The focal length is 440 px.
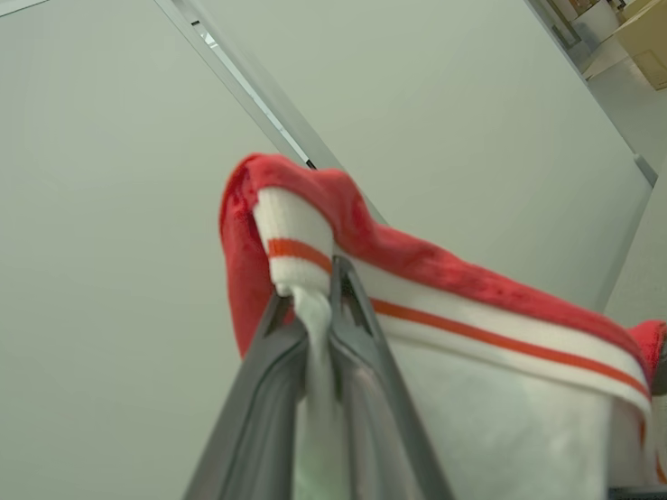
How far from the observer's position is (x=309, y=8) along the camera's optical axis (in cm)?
88.3

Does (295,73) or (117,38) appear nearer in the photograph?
(117,38)

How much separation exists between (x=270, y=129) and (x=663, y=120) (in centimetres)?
200.1

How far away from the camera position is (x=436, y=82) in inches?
39.45

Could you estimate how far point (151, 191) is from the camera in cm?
63.4

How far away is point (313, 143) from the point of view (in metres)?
0.804

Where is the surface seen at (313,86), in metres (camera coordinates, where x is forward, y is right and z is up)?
(0.842, -0.037, 0.307)

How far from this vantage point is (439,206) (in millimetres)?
918

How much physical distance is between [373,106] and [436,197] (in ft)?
0.731

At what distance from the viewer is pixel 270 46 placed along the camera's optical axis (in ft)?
2.678

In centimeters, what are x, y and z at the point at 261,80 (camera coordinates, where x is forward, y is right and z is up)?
(78.0, -12.5, 29.5)

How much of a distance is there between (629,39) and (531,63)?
1.574 m

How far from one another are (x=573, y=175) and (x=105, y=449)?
46.85 inches

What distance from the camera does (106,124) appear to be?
61.9cm

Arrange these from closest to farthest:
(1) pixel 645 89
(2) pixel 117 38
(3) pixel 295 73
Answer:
(2) pixel 117 38 < (3) pixel 295 73 < (1) pixel 645 89

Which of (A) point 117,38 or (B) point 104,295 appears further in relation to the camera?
(A) point 117,38

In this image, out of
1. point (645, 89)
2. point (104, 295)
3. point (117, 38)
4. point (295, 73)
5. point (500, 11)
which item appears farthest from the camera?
point (645, 89)

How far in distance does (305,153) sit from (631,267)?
565 mm

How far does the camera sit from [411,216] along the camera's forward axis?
0.878 meters

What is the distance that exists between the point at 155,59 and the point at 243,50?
0.160 metres

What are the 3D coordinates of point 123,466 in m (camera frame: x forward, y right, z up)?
(0.532, -0.272, -0.281)

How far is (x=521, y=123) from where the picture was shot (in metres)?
1.109

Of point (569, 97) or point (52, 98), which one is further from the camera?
point (569, 97)
